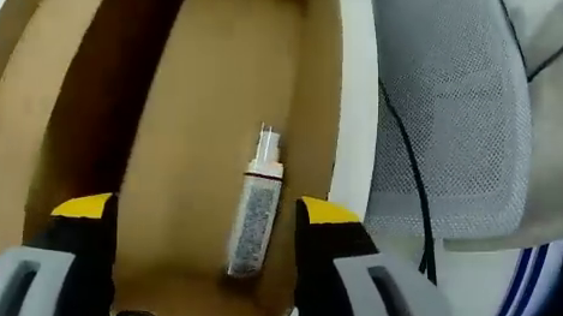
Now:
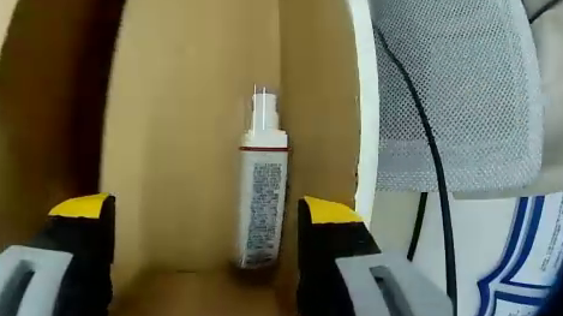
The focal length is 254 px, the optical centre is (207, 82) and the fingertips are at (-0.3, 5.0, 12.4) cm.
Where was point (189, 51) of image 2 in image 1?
[216, 85]
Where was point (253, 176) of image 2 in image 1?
[250, 196]
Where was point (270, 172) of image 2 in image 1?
[264, 195]
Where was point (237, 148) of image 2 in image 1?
[241, 173]
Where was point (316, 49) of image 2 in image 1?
[315, 99]
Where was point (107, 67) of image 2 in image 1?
[147, 87]
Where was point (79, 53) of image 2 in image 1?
[126, 73]
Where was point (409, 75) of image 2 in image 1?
[407, 128]
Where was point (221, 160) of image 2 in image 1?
[228, 181]
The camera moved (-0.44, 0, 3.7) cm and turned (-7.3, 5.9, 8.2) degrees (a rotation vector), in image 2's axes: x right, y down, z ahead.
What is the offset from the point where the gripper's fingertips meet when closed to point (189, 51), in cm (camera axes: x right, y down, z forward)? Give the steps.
In image 1: (216, 85)
Lens distortion: small
With the camera's turn undone = (216, 85) rotated by (7.3, -5.9, -8.2) degrees = (188, 53)
Parallax in y = 53 − 51 = 2 px, too small to triangulate
Depth by eye ≈ 18.1 cm
Right of the camera = (x − centre x) × depth ÷ focal length = (189 − 207) × 18.1 ÷ 254 = -1.3 cm
Down from the camera = (y − centre y) × depth ÷ focal length = (51 − 82) × 18.1 ÷ 254 = -2.2 cm
From the fingertips = (right, down, depth) − fingertips = (-1.3, -2.2, 18.1) − (-0.3, 5.0, 12.4) = (-1.0, -7.2, 5.7) cm
Is that point where the fingertips would close? no
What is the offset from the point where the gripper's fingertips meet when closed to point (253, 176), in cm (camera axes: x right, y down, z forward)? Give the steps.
In image 1: (250, 196)
Lens distortion: too large to triangulate
Depth by eye ≈ 14.0 cm
Right of the camera ≈ 2.7 cm
Down from the camera ≈ 5.5 cm
From the fingertips = (right, down, depth) − fingertips = (2.7, 5.5, 14.0) − (-0.3, 5.0, 12.4) = (3.0, 0.5, 1.6) cm
Is that point where the fingertips would close? no
